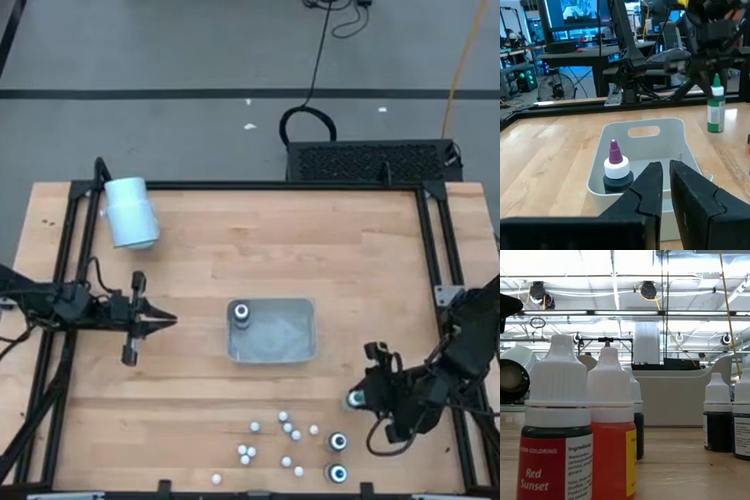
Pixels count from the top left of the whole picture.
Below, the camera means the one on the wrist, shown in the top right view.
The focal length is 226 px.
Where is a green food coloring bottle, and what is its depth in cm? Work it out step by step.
Pixel: (716, 110)
Edges: (716, 74), (716, 132)
Span in pixels = 132 - 74 = 58 px
Actual span ~ 13.3 cm
Depth = focal length * actual span / span in pixels = 226 * 13.3 / 58 = 51.8 cm
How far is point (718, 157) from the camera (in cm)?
43.8
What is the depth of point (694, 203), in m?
0.071
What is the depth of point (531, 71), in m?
4.203
